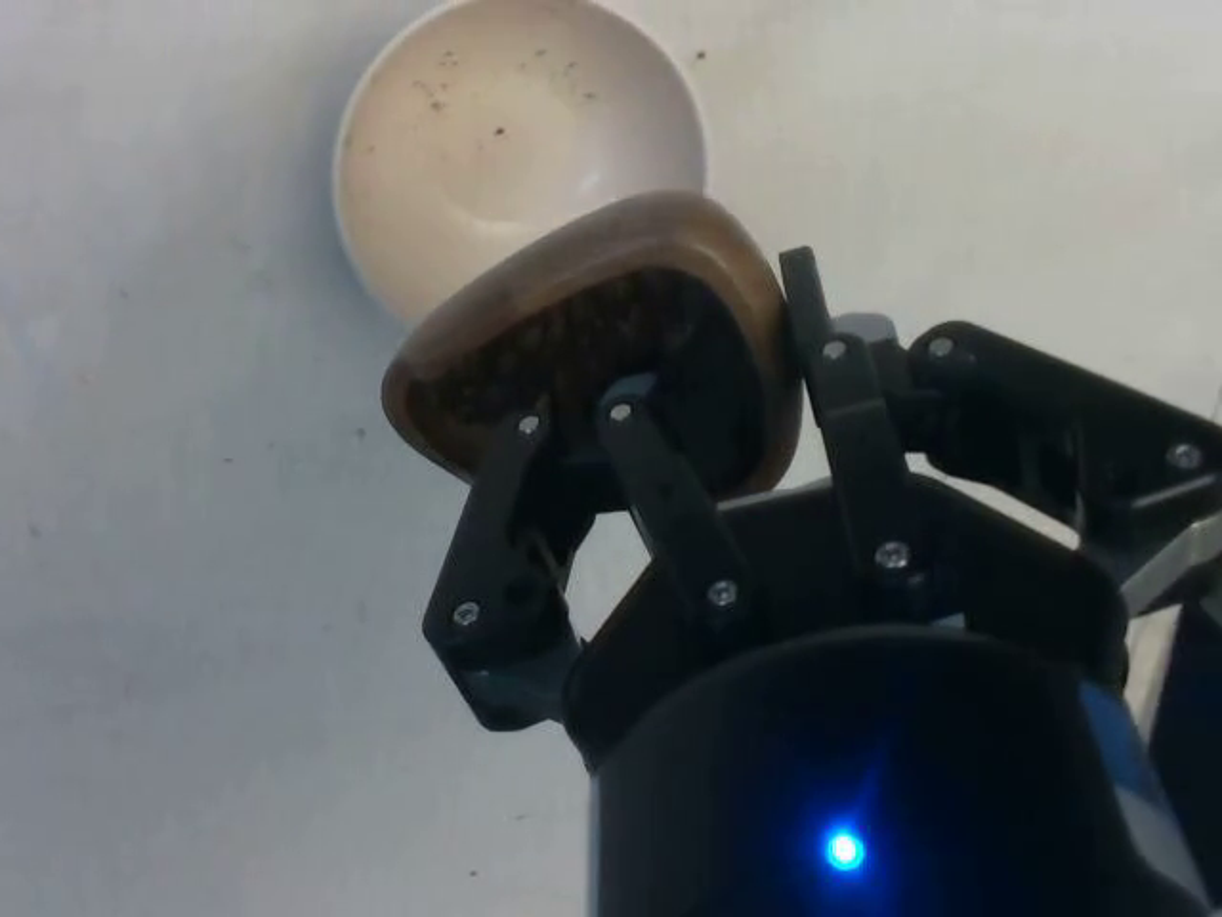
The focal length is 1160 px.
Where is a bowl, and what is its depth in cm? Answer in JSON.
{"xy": [510, 115], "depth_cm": 40.4}
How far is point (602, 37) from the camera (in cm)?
36.9
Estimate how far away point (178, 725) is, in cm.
51.4
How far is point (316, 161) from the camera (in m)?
0.401
